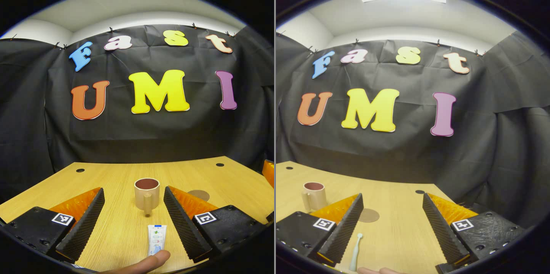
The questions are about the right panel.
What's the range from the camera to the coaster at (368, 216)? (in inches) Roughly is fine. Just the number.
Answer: 13
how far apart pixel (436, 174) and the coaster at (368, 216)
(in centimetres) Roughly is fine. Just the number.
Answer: 54
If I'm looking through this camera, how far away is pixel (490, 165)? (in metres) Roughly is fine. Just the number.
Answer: 0.70
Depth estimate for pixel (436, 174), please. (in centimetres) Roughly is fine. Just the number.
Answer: 77
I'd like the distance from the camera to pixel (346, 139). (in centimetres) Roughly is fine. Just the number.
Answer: 72
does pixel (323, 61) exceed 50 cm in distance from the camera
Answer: yes
